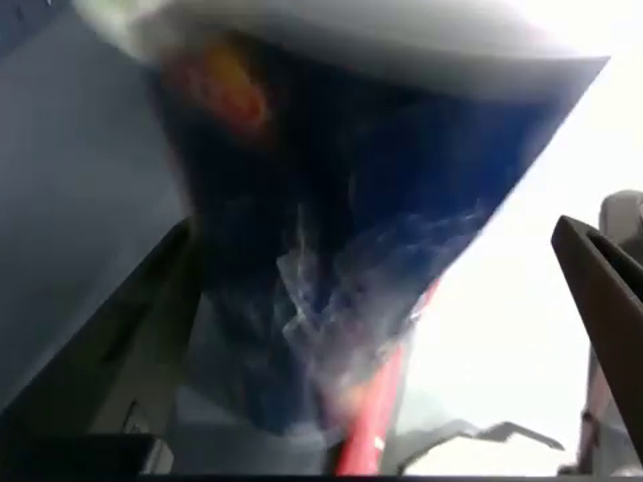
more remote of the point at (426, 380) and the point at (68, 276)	The point at (426, 380).
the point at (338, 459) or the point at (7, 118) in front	The point at (338, 459).
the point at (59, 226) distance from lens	23.8 cm.
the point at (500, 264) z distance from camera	141.8 cm.
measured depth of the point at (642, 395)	8.7 cm.
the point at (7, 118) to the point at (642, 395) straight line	33.2 cm.
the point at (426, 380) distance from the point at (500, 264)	48.9 cm.
